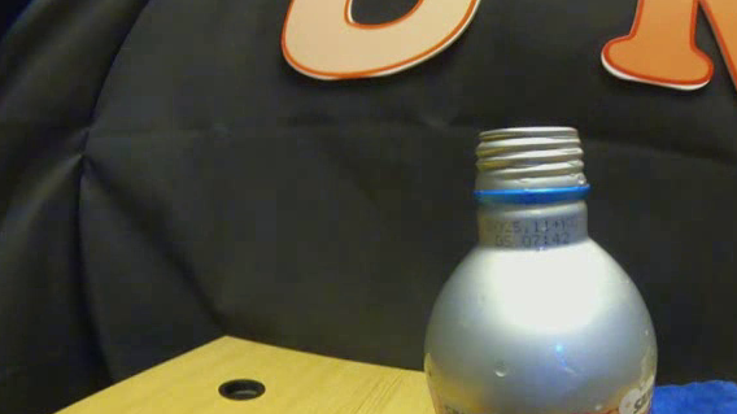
How far back from the lens is the spot at (245, 293), in cm?
52.3 cm
What's the distance between the spot at (435, 134) and the uncapped silver aluminium bottle at (541, 377), in cm?
35.4 cm
From the camera, how far is the uncapped silver aluminium bottle at (541, 377), in cm?
7.2 cm
Which is the closer of the two, the spot at (435, 134) or the spot at (292, 55)?
the spot at (435, 134)
Say how far the spot at (668, 39) is from the spot at (230, 226). Report lengths in cm.
54.1 cm
Any idea how far the spot at (498, 358) is from the spot at (398, 317), in cm?
37.6 cm
Is it the case that the spot at (230, 226) lies farther from the camera than the spot at (668, 39)? Reply YES or NO.
YES
closer to camera: the spot at (398, 317) or the spot at (498, 358)?
the spot at (498, 358)
